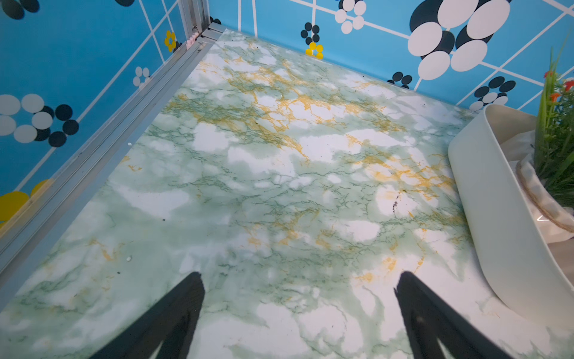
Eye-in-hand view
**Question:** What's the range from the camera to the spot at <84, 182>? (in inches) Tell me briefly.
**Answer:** It's roughly 8.3 inches from the lens.

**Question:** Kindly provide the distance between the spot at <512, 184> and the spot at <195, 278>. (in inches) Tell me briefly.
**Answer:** approx 12.0 inches

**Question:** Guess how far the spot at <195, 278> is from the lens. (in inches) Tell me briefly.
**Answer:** Looks like 3.6 inches.

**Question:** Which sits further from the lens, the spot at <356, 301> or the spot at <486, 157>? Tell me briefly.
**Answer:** The spot at <486, 157> is the more distant one.

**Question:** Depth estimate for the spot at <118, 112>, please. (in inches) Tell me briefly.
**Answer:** The camera is 11.1 inches from the spot at <118, 112>.

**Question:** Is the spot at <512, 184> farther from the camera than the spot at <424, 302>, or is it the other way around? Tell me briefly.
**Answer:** I think the spot at <512, 184>.

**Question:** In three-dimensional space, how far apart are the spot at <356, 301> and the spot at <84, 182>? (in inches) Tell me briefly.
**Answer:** Straight line: 11.9 inches.

